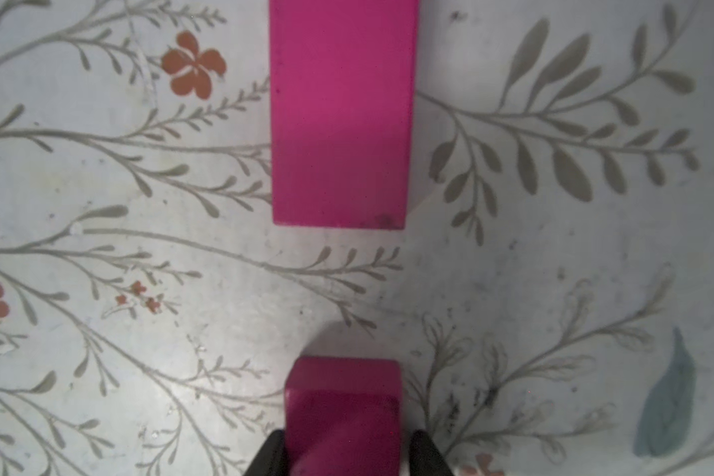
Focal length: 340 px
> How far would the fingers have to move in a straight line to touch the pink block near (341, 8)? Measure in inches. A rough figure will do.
4
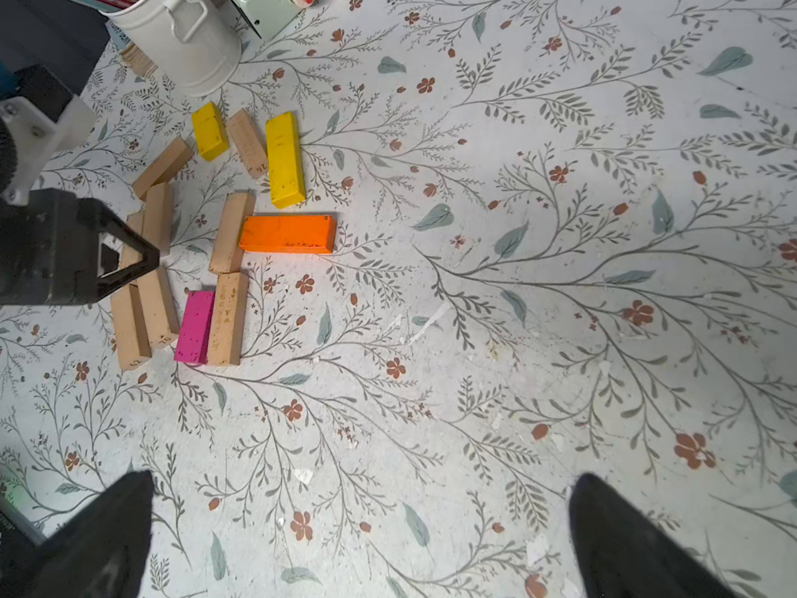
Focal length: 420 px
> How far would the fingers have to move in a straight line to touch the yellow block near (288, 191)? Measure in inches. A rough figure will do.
12
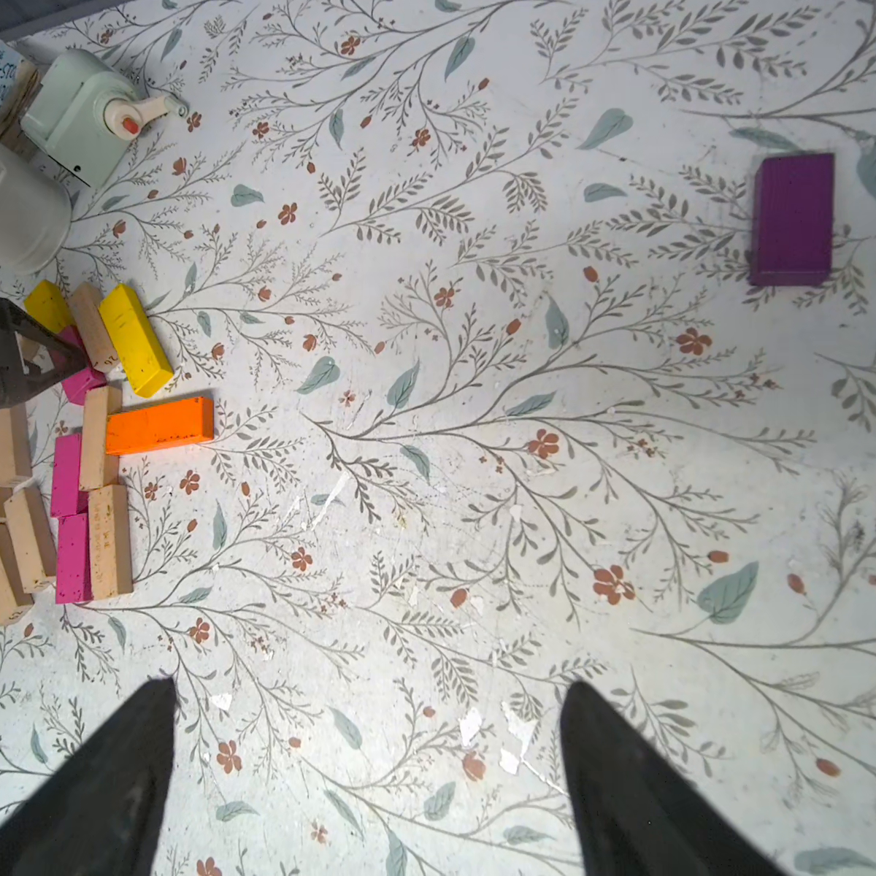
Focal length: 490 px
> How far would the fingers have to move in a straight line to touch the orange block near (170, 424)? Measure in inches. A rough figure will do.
12
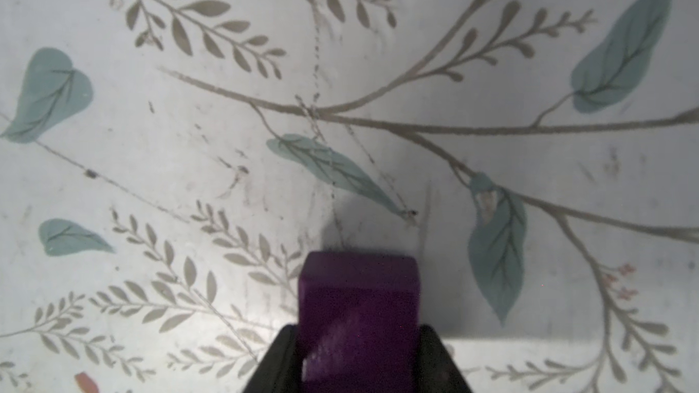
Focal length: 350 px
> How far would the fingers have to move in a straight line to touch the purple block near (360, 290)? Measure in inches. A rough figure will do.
1
